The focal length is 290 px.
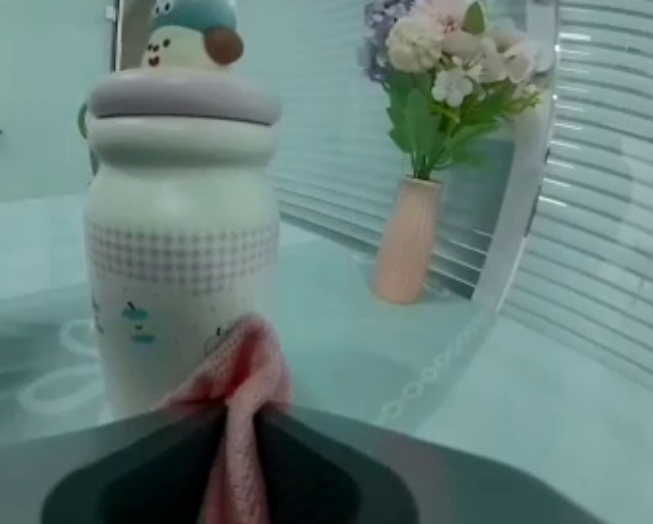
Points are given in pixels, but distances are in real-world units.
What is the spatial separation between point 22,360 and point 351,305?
0.945ft

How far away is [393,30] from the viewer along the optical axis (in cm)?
19.2

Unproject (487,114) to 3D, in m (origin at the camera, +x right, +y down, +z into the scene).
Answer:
(0.133, -0.113, 0.222)

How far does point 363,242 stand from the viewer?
0.486 metres

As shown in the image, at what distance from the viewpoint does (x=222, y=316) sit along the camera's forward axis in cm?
9.0

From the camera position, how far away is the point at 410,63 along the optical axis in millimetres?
197

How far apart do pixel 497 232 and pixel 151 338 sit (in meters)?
0.369

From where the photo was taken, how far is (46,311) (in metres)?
0.176

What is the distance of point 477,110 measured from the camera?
21.7 centimetres

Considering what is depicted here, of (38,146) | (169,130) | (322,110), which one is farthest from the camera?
(38,146)

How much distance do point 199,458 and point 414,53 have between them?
0.853 ft

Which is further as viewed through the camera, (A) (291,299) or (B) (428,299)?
(B) (428,299)

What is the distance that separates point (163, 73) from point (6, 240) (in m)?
0.456

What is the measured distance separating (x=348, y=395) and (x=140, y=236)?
169mm

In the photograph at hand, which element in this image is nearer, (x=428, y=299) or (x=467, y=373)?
(x=467, y=373)

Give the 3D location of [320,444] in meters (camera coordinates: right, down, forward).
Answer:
(0.001, 0.053, 0.080)

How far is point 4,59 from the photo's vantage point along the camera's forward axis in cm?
77.3

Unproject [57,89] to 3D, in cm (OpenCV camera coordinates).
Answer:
(-144.1, -100.8, 105.8)

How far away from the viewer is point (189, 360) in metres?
0.089

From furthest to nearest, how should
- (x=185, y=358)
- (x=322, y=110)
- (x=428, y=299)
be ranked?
(x=322, y=110), (x=428, y=299), (x=185, y=358)

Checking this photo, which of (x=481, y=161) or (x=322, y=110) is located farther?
(x=322, y=110)

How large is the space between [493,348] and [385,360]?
123 mm

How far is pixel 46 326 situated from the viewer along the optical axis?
0.161 meters
